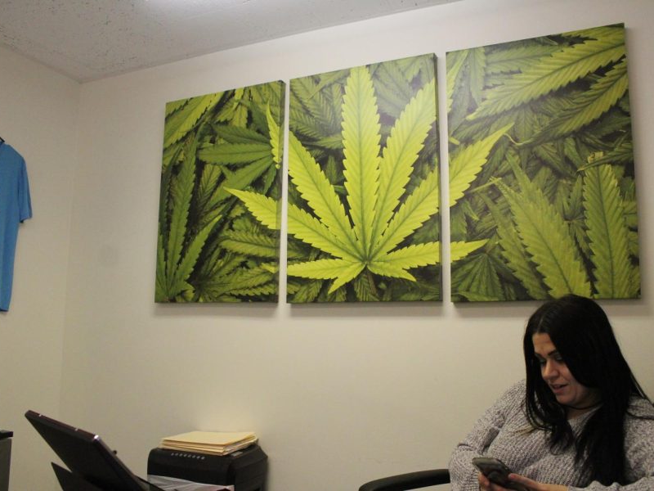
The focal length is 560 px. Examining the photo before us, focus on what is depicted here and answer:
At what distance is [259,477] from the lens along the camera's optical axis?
257cm

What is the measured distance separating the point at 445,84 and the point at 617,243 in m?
0.98

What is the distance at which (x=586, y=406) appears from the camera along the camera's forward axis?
5.28 feet

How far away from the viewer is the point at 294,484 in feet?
8.50

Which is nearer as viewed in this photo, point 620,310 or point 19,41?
point 620,310

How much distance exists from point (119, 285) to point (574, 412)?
245 centimetres

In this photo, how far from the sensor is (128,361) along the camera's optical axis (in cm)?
309

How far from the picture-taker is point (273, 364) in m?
2.72

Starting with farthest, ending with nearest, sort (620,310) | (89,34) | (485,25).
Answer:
(89,34) → (485,25) → (620,310)

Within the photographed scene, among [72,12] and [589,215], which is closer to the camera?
[589,215]

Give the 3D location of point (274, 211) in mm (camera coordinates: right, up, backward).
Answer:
(-255, 165, -2750)

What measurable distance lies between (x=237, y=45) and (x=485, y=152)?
4.91 feet

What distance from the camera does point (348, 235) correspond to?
255cm

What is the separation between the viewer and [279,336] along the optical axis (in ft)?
8.92

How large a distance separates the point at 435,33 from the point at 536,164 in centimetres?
80

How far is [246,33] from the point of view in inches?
114

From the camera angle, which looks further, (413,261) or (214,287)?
(214,287)

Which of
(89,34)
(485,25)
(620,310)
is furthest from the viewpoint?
(89,34)

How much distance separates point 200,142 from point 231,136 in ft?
0.65

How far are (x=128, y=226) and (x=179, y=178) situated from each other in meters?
0.44

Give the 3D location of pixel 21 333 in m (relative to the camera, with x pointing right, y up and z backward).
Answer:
(-1.65, -0.47, -3.10)

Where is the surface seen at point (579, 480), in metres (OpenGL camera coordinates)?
(0.67, -0.63, -1.49)

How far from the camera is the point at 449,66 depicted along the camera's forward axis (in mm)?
2457
